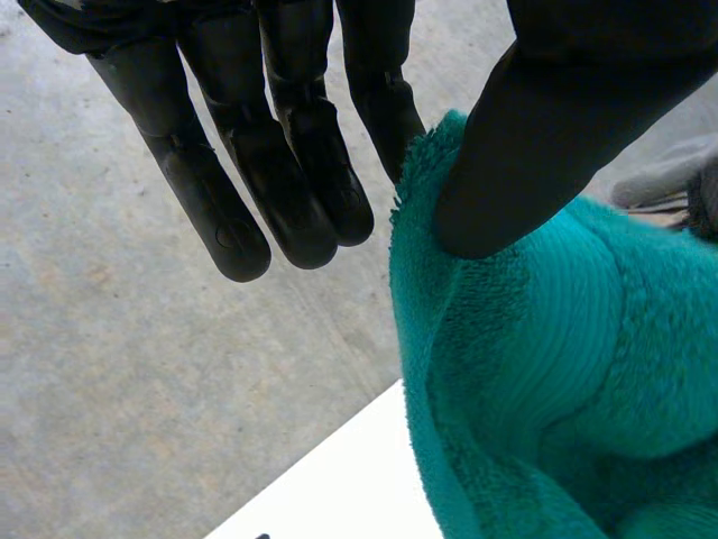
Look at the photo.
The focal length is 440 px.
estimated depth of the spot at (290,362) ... 727 millimetres
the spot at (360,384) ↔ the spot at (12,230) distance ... 570 millimetres
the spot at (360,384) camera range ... 766 millimetres
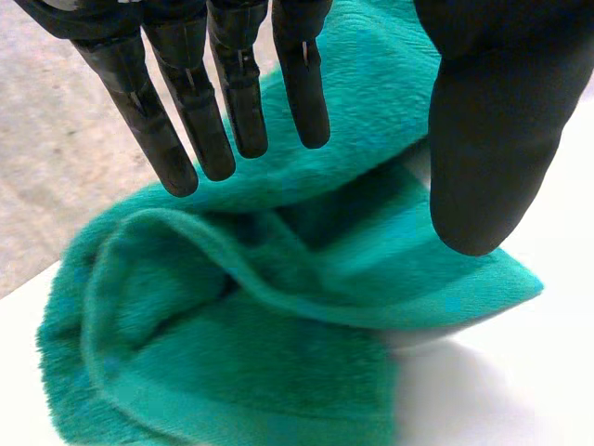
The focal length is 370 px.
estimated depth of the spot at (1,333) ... 408 millimetres
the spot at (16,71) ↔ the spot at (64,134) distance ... 111 millimetres
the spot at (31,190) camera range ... 594 millimetres
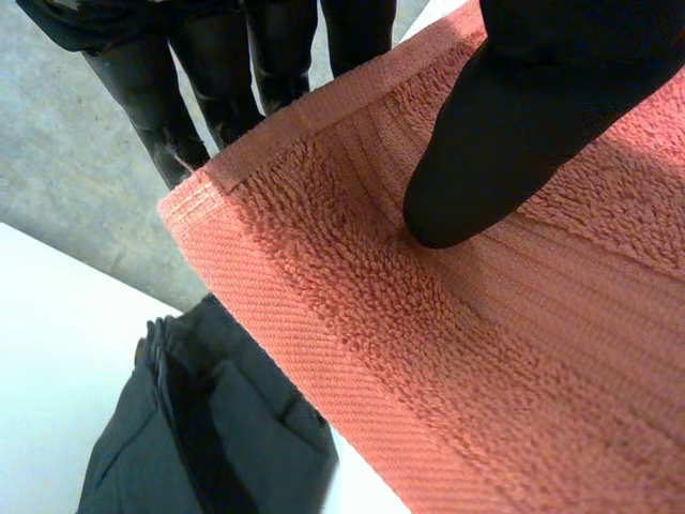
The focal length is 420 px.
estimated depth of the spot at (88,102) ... 493 millimetres
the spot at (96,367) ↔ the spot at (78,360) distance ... 20 millimetres
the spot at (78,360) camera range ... 444 millimetres
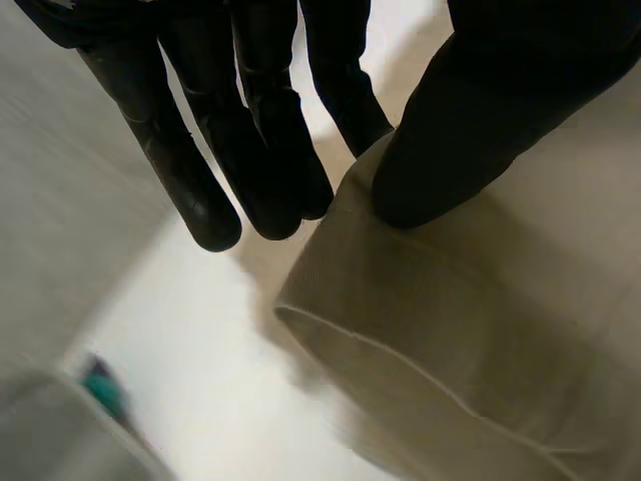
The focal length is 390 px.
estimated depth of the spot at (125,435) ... 337 millimetres
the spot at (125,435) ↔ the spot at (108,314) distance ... 360 millimetres
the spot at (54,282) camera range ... 641 millimetres
